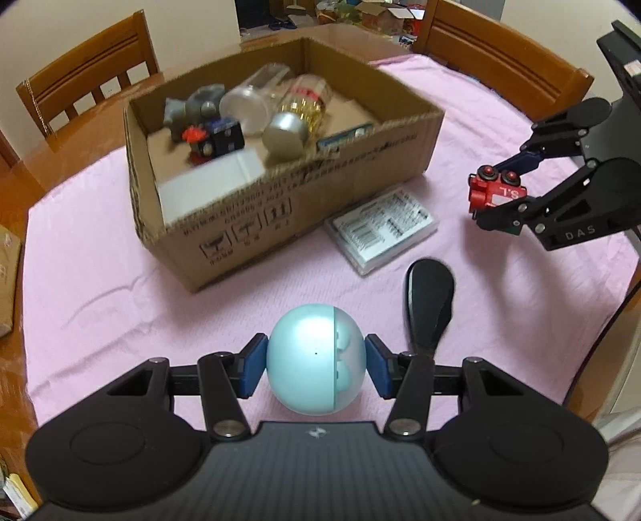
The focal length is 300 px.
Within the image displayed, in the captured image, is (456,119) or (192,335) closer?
(192,335)

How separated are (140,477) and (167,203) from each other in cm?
19.1

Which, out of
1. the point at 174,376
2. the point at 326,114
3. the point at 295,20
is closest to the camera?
the point at 174,376

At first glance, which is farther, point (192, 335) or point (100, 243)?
point (100, 243)

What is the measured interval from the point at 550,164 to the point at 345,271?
334 mm

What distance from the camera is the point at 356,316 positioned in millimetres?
211

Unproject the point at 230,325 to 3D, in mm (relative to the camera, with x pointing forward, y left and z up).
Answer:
(207, 62, -40)

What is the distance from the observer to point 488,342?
7.80 inches

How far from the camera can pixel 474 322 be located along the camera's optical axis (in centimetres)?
20.6

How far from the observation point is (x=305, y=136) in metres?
0.236

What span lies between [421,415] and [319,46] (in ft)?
1.305

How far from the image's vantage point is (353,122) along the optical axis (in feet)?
0.945

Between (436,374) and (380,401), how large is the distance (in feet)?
0.335

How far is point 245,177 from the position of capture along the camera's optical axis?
0.200 meters

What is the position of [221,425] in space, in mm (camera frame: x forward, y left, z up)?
(61, 23, -37)

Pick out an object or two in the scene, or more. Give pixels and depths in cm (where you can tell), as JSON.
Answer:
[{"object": "pale blue egg-shaped case", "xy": [315, 365], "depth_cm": 12.8}, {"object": "open cardboard box", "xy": [289, 209], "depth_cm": 20.4}, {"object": "clear plastic card case", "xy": [381, 229]}]

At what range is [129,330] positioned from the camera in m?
0.203

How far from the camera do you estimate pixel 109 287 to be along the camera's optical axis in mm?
220
